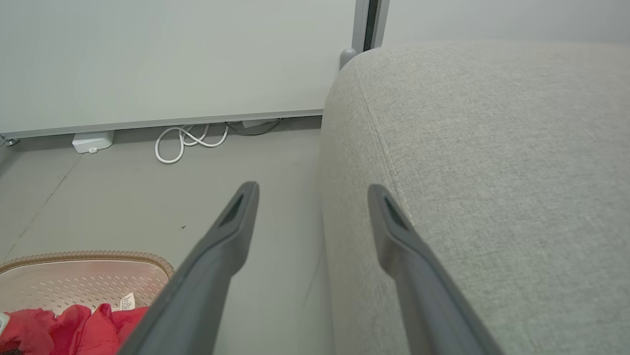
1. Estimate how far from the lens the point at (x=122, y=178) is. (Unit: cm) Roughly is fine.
68 centimetres
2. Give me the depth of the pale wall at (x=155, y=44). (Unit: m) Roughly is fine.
0.59 metres
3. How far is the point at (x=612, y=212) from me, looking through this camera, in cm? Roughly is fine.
16 centimetres
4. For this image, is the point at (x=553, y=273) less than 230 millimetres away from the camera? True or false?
true
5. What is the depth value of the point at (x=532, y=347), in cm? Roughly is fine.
12 centimetres
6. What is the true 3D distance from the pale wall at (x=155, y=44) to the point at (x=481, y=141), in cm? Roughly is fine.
66 centimetres
